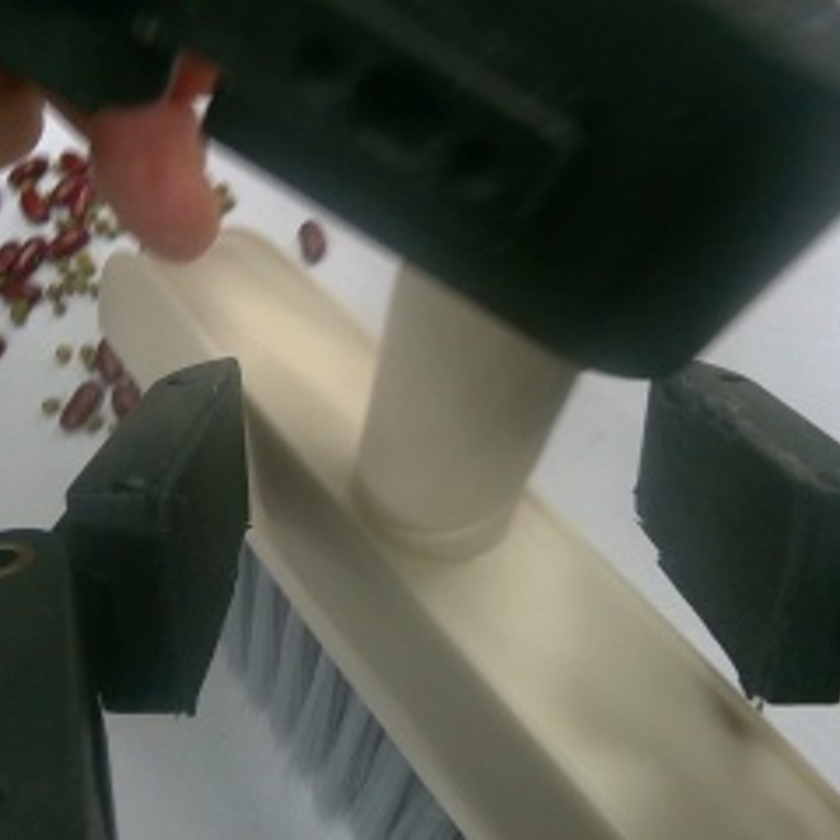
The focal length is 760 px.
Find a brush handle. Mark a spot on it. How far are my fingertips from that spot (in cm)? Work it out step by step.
Where the fingertips would meet: pixel (451, 464), depth ≈ 11.2 cm
Brush handle: pixel (470, 386), depth ≈ 7.8 cm
Ahead = object depth - fingertip depth = 7.8 - 11.2 = -3.4 cm
Right of the fingertips ≈ -0.1 cm
Down from the fingertips ≈ -1.0 cm
Distance = sqrt(ahead^2 + right^2 + down^2) = sqrt((-3.4)^2 + (-0.1)^2 + (-1.0)^2) = 3.5 cm
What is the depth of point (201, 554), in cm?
7.7
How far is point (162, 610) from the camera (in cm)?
6.9
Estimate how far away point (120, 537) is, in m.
0.07
